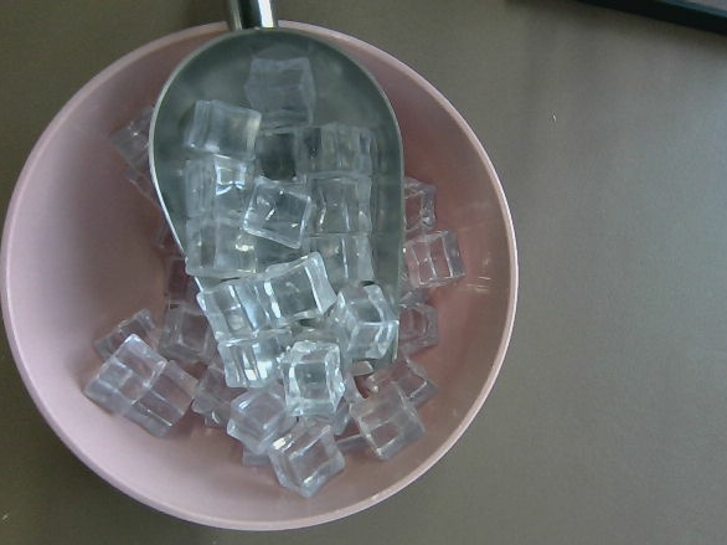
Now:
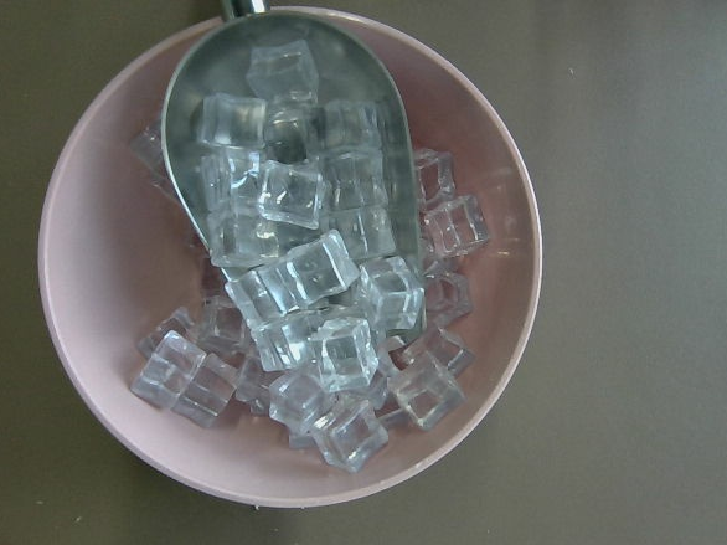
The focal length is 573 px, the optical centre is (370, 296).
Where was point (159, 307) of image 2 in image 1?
[120, 306]
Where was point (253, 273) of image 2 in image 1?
[229, 287]
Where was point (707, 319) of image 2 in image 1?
[655, 371]
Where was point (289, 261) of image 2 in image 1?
[268, 280]
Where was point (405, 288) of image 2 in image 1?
[379, 319]
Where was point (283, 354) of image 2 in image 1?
[249, 371]
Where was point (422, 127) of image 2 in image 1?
[410, 157]
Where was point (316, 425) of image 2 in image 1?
[274, 445]
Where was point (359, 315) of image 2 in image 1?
[330, 340]
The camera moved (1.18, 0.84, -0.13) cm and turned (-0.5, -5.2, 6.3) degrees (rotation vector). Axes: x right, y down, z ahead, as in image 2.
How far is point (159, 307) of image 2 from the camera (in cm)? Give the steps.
Same point in image 1: (120, 306)
Lens distortion: small
Without the rotation = (120, 306) rotated by (0.5, 5.2, -6.3) degrees = (182, 324)
Shift in x = 182 - 159 = 23 px
Pixels from centre = 182 - 370 = -188 px
Depth = (focal length * move right - pixels from centre * move ahead) / shift = (573 * 1.18 - (-188) * (-0.13)) / 23 = (676.14 - 24.44) / 23 = 651.7 / 23 = 28.3 cm
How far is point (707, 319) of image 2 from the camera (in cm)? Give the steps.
Same point in image 1: (655, 371)
Lens distortion: small
Without the rotation = (655, 371) rotated by (0.5, 5.2, -6.3) degrees = (729, 333)
Shift in x = 729 - 707 = 22 px
Pixels from centre = 729 - 370 = 359 px
Depth = (focal length * move right - pixels from centre * move ahead) / shift = (573 * 1.18 - 359 * (-0.13)) / 22 = (676.14 - (-46.67)) / 22 = 722.81 / 22 = 32.9 cm
